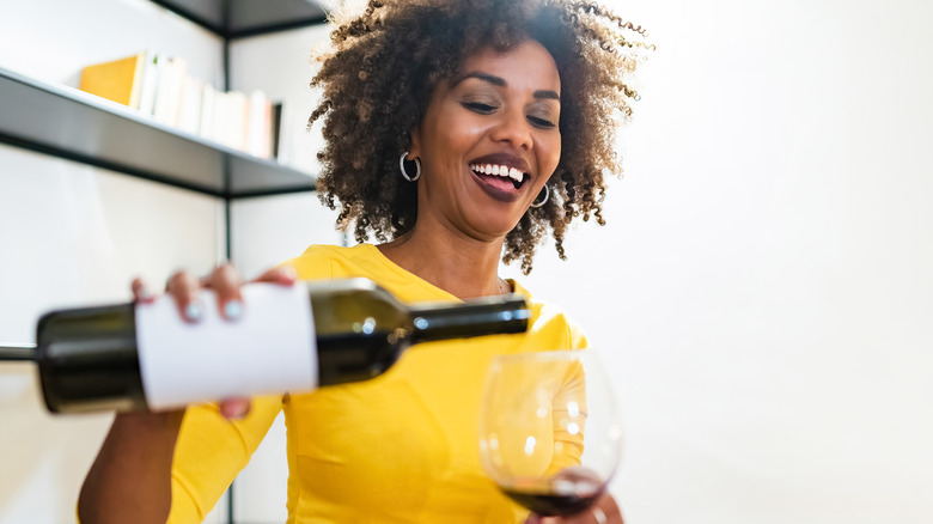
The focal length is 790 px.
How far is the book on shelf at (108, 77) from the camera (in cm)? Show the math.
Edges: (79, 81), (140, 81)
Physical span ≈ 17.7 cm
Span in pixels = 140 - 79 = 61 px
Distance from the camera = focal length · physical span / span in pixels = 790 · 17.7 / 61 = 229.2 cm
